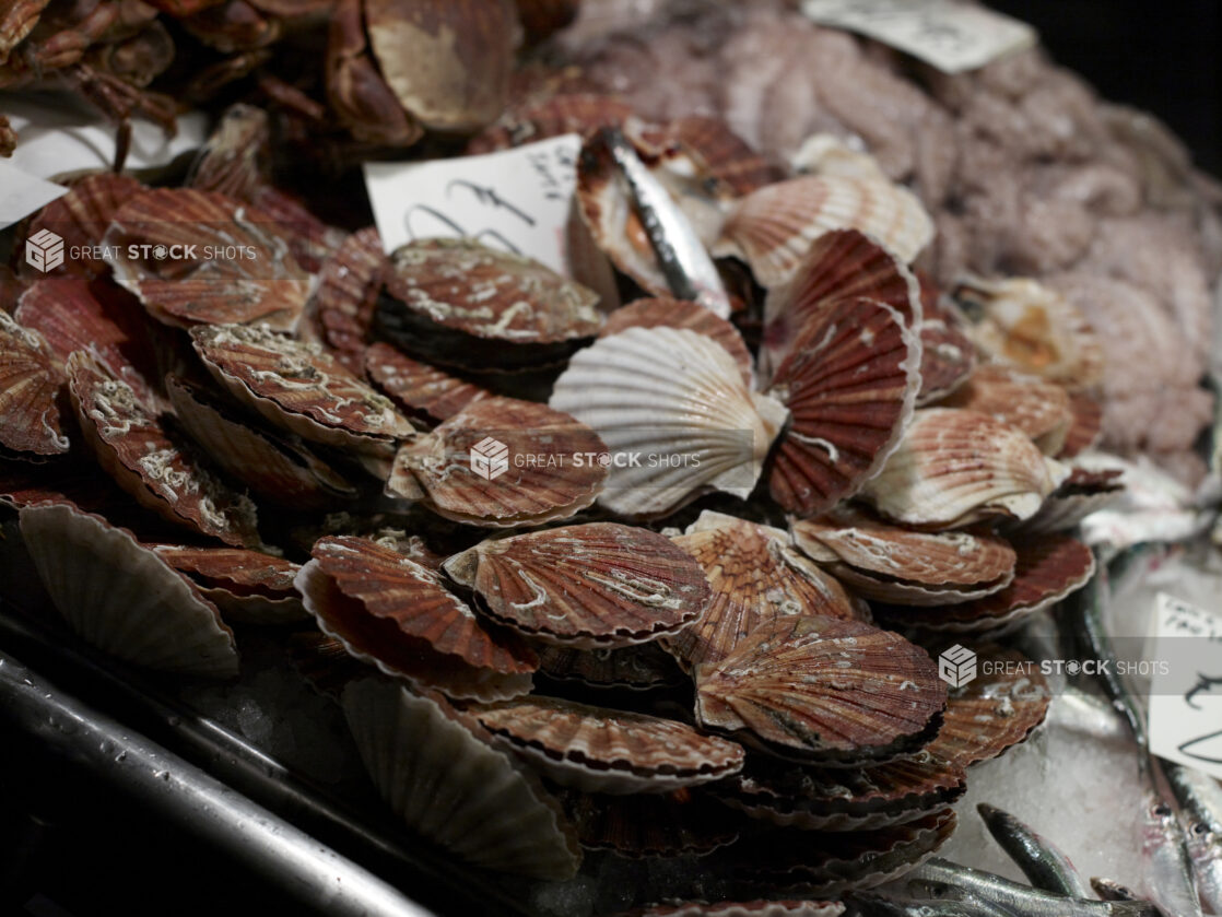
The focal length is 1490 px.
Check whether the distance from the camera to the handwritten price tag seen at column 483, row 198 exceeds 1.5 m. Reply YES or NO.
NO
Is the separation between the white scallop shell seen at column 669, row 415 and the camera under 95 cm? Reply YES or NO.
YES
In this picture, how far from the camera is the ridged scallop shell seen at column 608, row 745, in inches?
22.1
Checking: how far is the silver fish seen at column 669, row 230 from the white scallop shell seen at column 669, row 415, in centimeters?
14.8
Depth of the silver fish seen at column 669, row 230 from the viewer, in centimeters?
78.8
